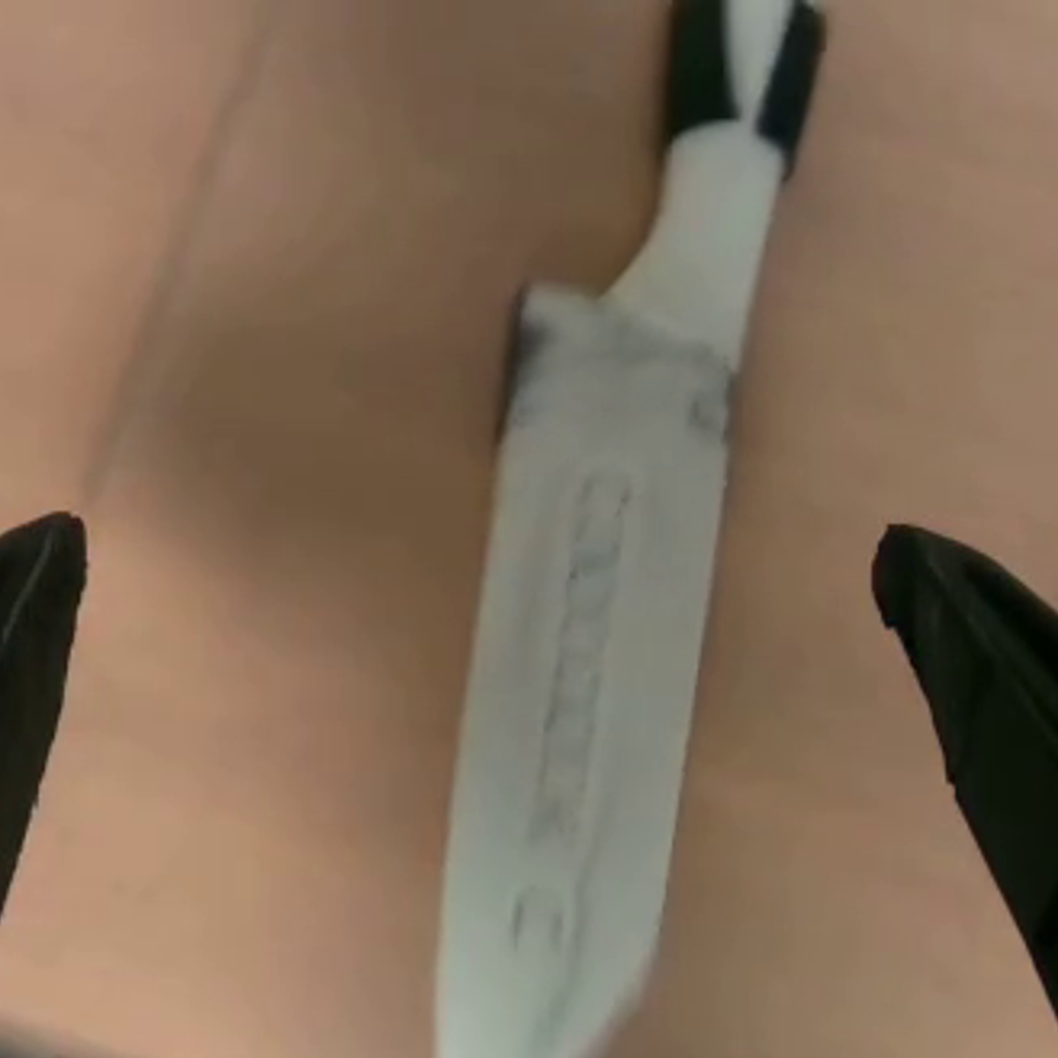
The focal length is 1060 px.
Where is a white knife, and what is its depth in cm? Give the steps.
Pixel: (631, 352)
Edges: (490, 540), (708, 580)
Span in the image = √((708 − 490)² + (580 − 540)²) = 222 px
Real span ≈ 4.3 cm
Depth = focal length × real span ÷ span in the image = 1060 × 4.3 ÷ 222 = 20.5 cm
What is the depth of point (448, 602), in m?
0.201
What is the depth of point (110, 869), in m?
0.189
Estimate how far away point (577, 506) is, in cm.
19.9
